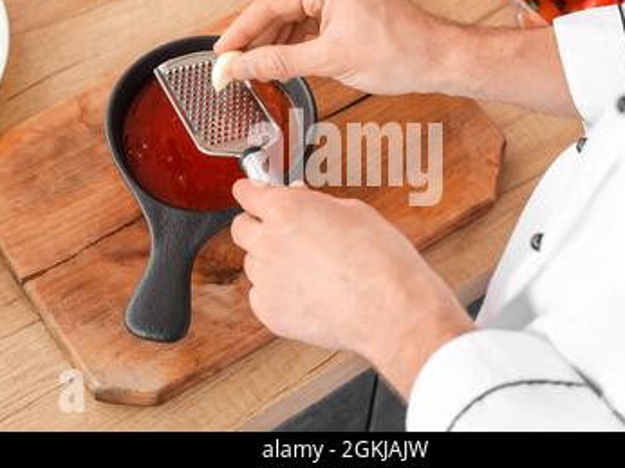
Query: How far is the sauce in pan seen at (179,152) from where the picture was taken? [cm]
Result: 134 cm
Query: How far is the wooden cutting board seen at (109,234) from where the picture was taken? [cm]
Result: 135 cm
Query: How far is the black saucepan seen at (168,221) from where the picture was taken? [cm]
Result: 130 cm
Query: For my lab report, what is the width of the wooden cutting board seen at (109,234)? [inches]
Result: 10 in
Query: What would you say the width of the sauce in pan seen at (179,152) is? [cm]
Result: 13 cm
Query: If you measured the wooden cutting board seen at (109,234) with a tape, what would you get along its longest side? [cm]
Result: 42 cm
